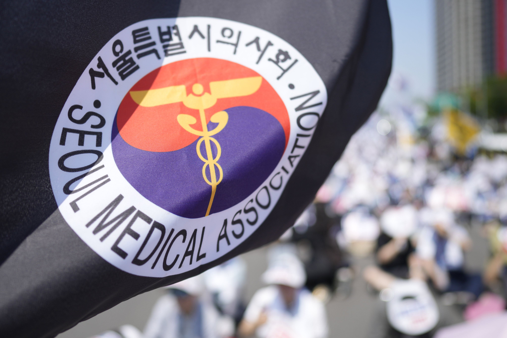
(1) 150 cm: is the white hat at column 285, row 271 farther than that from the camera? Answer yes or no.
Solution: yes
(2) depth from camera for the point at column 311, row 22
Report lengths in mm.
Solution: 2031 mm
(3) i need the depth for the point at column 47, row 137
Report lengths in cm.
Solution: 155.9 cm
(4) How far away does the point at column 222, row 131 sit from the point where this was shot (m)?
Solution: 1.838 m
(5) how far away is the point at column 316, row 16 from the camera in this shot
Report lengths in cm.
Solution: 204.0 cm
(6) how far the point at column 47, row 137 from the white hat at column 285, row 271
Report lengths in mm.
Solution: 2038 mm
